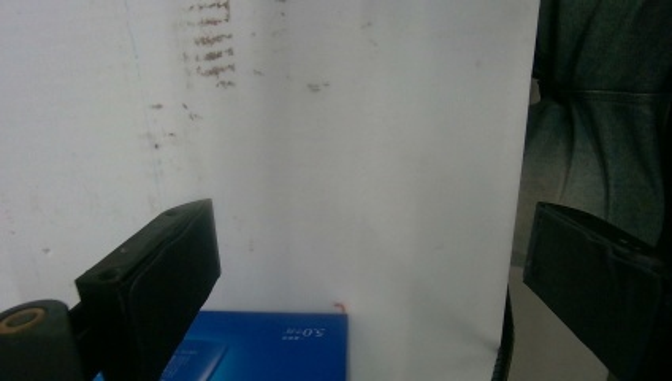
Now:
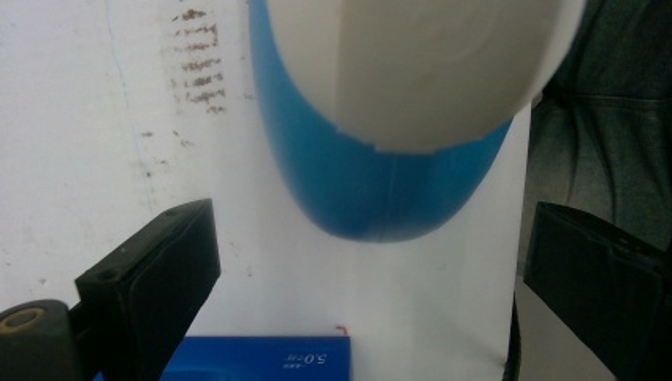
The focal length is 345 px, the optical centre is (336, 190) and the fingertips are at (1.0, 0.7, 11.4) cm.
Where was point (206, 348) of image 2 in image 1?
[206, 320]
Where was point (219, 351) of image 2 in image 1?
[218, 324]
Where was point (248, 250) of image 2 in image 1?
[250, 225]
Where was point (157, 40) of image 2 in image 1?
[171, 14]
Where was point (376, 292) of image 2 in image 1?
[375, 271]
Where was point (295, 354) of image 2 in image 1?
[294, 328]
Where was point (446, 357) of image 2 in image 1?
[440, 341]
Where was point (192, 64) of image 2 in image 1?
[204, 38]
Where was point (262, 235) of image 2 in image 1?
[265, 211]
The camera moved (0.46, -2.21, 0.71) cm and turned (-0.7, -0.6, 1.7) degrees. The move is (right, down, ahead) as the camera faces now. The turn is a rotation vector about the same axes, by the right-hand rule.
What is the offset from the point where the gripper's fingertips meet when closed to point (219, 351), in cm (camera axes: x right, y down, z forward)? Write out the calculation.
Match in image 1: (218, 324)
Lens distortion: small
Without the rotation = (218, 324) rotated by (0.7, 0.6, -1.7) degrees = (226, 322)
Parallax in y = 322 - 351 = -29 px
Pixels from centre = 322 - 190 = 132 px
Depth = (focal length * move down - pixels from centre * move ahead) / parallax = (345 * (-2.21) - 132 * 0.71) / (-29) = (-762.45 - 93.72) / (-29) = -856.17 / (-29) = 29.5 cm
Right of the camera = (x - centre x) * depth / focal length = (219 - 336) * 29.5 / 345 = -10.0 cm
Down from the camera = (y - centre y) * depth / focal length = (351 - 190) * 29.5 / 345 = 13.8 cm
Offset = (right, down, depth) - fingertips = (-10.0, 13.8, 29.5) - (1.0, 0.7, 11.4) = (-11.0, 13.1, 18.1) cm
Between the fingers? no
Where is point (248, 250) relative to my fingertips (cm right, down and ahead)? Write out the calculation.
Match in image 1: (250, 225)
Lens distortion: small
Without the rotation = (250, 225) rotated by (0.7, 0.6, -1.7) degrees = (255, 223)
Parallax in y = 223 - 250 = -27 px
Pixels from centre = 223 - 190 = 33 px
Depth = (focal length * move down - pixels from centre * move ahead) / parallax = (345 * (-2.21) - 33 * 0.71) / (-27) = (-762.45 - 23.43) / (-27) = -785.88 / (-27) = 29.1 cm
Right of the camera = (x - centre x) * depth / focal length = (248 - 336) * 29.1 / 345 = -7.4 cm
Down from the camera = (y - centre y) * depth / focal length = (250 - 190) * 29.1 / 345 = 5.1 cm
Offset = (right, down, depth) - fingertips = (-7.4, 5.1, 29.1) - (1.0, 0.7, 11.4) = (-8.4, 4.4, 17.7) cm
Between the fingers? no
